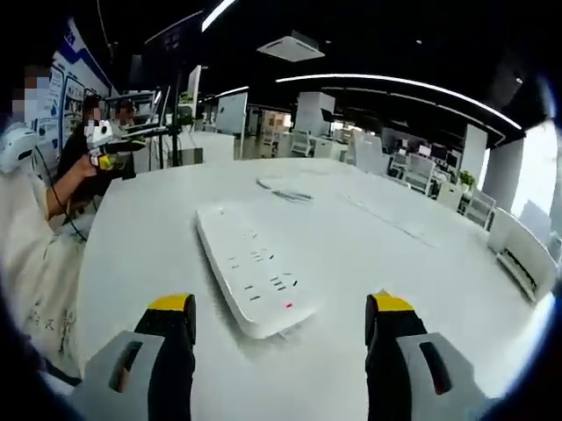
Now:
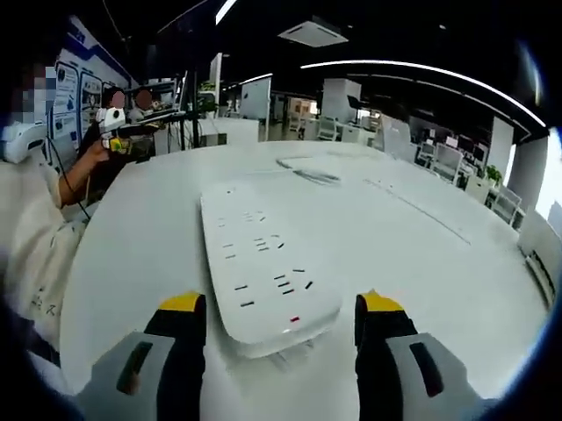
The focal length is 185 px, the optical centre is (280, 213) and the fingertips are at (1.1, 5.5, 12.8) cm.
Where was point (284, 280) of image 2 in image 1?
[277, 281]
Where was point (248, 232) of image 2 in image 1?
[245, 247]
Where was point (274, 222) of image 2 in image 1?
[263, 238]
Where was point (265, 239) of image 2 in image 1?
[259, 252]
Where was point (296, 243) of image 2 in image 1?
[284, 255]
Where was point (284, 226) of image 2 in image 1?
[272, 242]
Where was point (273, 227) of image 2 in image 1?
[263, 242]
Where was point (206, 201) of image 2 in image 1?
[205, 221]
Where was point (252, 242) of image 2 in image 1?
[250, 255]
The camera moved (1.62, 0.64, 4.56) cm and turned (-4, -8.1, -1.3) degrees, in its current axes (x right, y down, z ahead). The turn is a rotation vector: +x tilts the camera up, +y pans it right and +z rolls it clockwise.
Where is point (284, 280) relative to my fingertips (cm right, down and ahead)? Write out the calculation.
In image 1: (277, 281)
Lens distortion: small
Corrected for the turn = (277, 281) rotated by (4, 8.1, 1.3) degrees = (302, 267)
Parallax in x = 302 − 284 = 18 px
Pixels from centre = 302 − 280 = 22 px
Depth = (focal length × move right − pixels from centre × move ahead) / parallax = (185 × 1.62 − 22 × 4.56) / 18 = (299.7 − 100.32) / 18 = 199.38 / 18 = 11.1 cm
Right of the camera ≈ 0.3 cm
Down from the camera ≈ 4.2 cm
From the fingertips = (right, down, depth) − fingertips = (0.3, 4.2, 11.1) − (1.1, 5.5, 12.8) = (-0.8, -1.3, -1.7) cm
Between the fingers? maybe
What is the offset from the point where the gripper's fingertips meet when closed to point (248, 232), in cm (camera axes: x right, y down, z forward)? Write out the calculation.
In image 1: (245, 247)
Lens distortion: small
Corrected for the turn = (245, 247) rotated by (4, 8.1, 1.3) degrees = (271, 233)
Parallax in x = 271 − 248 = 23 px
Pixels from centre = 271 − 280 = -9 px
Depth = (focal length × move right − pixels from centre × move ahead) / parallax = (185 × 1.62 − (-9) × 4.56) / 23 = (299.7 − (-41.04)) / 23 = 340.74 / 23 = 14.8 cm
Right of the camera = (x − centre x) × depth / focal length = (248 − 280) × 14.8 / 185 = -2.6 cm
Down from the camera = (y − centre y) × depth / focal length = (232 − 213) × 14.8 / 185 = 1.5 cm
From the fingertips = (right, down, depth) − fingertips = (-2.6, 1.5, 14.8) − (1.1, 5.5, 12.8) = (-3.7, -4.0, 2.0) cm
Between the fingers? no
